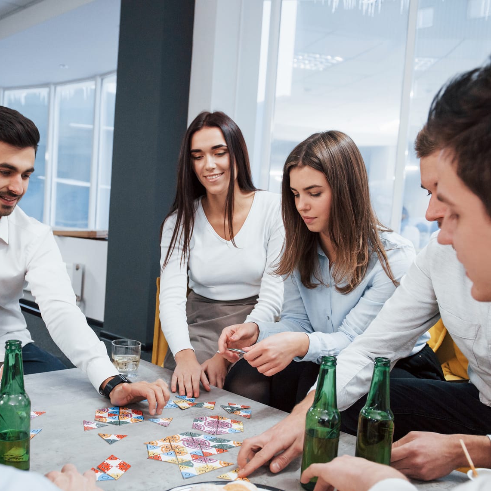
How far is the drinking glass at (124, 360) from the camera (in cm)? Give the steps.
Opposite edges: (131, 339), (131, 382)
Real size ≈ 12.8 cm
Size in the image = 382 − 339 = 43 px
Focal length ≈ 580 px
Depth = focal length × real size ÷ size in the image = 580 × 12.8 ÷ 43 = 172.7 cm
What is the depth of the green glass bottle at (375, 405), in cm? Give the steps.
Opposite edges: (384, 357), (371, 461)
Real size ≈ 19.1 cm
Size in the image = √((384 − 371)² + (461 − 357)²) = 105 px
Depth = focal length × real size ÷ size in the image = 580 × 19.1 ÷ 105 = 105.5 cm
